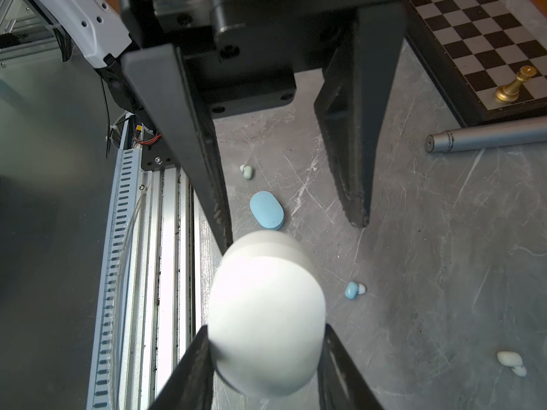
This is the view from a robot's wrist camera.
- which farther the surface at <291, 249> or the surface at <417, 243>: the surface at <417, 243>
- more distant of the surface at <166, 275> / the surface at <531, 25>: the surface at <531, 25>
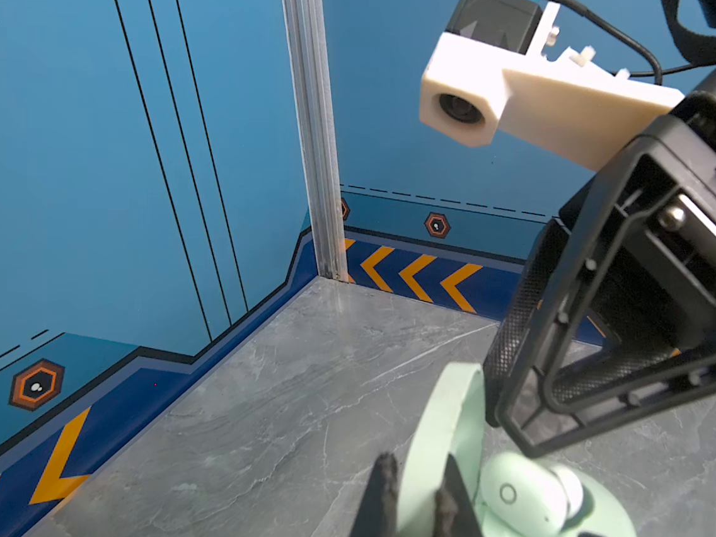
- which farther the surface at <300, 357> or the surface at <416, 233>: the surface at <416, 233>
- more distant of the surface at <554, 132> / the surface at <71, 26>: the surface at <71, 26>
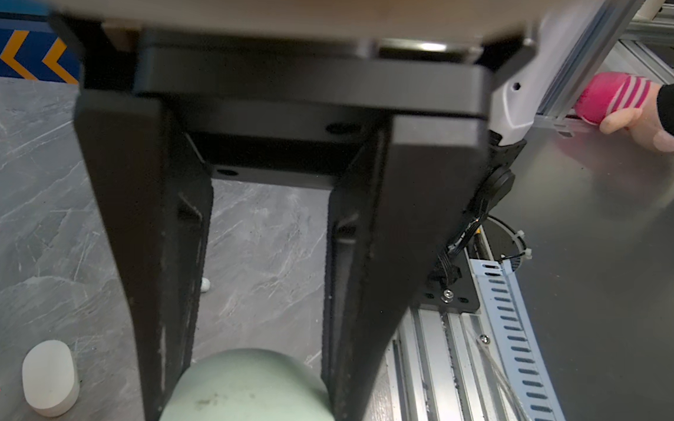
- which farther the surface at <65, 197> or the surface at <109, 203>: the surface at <65, 197>
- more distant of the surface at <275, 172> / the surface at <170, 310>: the surface at <275, 172>
